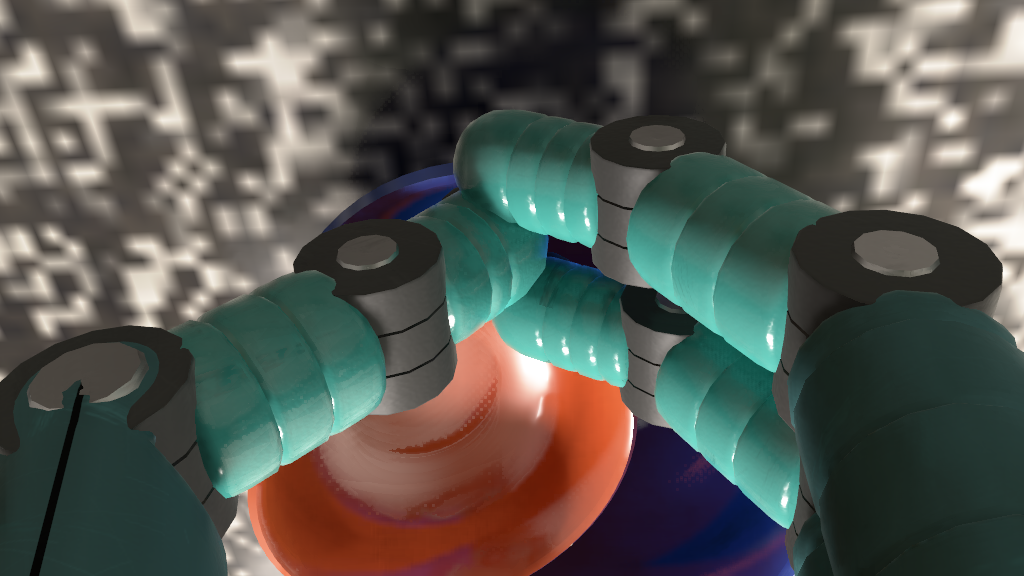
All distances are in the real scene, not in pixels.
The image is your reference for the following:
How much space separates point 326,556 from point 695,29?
118mm

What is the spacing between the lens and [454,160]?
0.376ft

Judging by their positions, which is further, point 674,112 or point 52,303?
point 52,303

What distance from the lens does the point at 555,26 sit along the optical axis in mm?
153

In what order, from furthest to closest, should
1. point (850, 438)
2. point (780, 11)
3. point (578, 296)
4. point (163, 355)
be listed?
1. point (780, 11)
2. point (578, 296)
3. point (163, 355)
4. point (850, 438)

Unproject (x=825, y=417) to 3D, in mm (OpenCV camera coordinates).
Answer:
(24, 10, 66)

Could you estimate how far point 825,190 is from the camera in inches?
6.67

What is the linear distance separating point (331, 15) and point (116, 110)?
49 millimetres

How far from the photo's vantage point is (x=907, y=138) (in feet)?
0.534

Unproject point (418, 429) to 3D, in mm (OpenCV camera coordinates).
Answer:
(-19, 29, 171)

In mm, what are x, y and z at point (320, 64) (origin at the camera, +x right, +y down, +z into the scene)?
(-36, -42, 159)

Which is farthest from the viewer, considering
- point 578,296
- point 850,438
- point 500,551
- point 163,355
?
point 500,551

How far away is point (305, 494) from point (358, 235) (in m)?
0.072

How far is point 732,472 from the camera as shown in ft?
0.331

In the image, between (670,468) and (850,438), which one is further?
(670,468)

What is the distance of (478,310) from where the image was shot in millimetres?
110

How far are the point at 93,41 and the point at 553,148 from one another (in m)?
0.103

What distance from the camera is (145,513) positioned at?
7.1cm

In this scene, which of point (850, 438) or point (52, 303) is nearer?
point (850, 438)

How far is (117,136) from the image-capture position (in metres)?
0.169

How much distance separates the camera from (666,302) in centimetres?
11.2

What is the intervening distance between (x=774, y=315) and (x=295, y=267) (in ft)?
0.183

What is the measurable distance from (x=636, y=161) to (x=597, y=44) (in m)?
0.066
